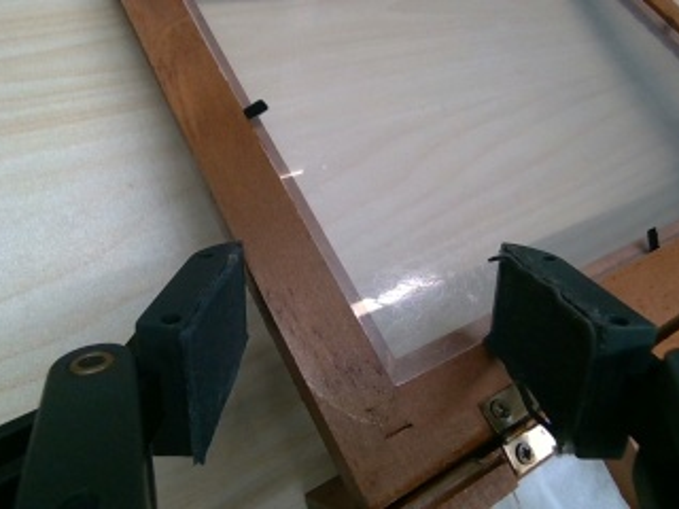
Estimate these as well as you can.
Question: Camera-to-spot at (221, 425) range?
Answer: 122 mm

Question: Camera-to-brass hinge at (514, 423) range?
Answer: 97 mm

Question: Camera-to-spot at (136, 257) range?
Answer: 129 mm

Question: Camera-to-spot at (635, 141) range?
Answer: 231 mm

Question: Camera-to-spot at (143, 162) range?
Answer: 139 mm

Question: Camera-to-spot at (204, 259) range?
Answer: 86 mm

